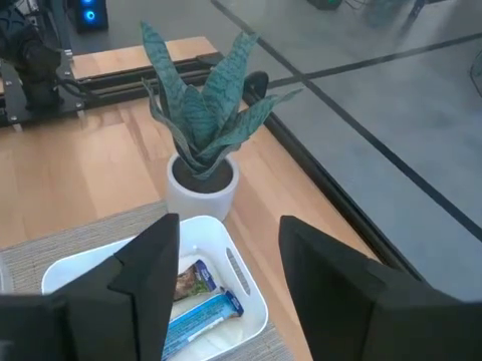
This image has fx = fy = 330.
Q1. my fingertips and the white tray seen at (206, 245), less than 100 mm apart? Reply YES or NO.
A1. NO.

